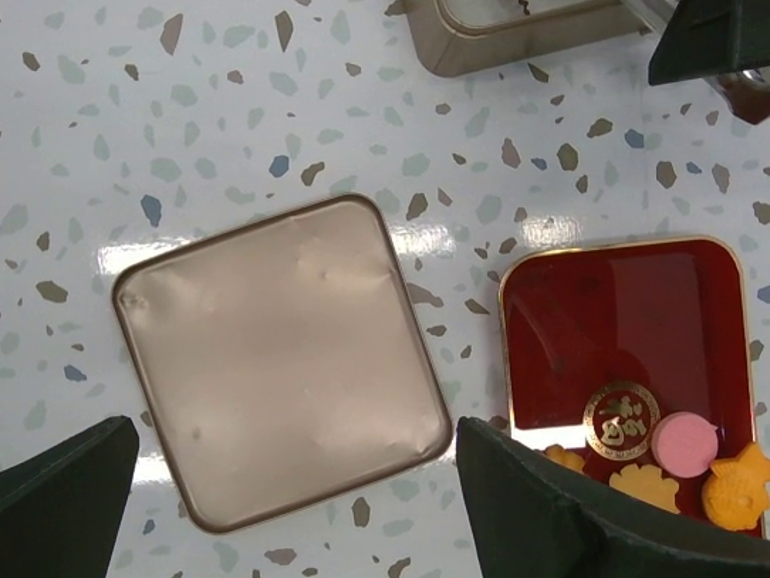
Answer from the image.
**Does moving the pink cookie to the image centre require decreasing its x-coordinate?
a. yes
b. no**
a. yes

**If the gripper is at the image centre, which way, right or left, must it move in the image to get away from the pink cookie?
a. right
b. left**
b. left

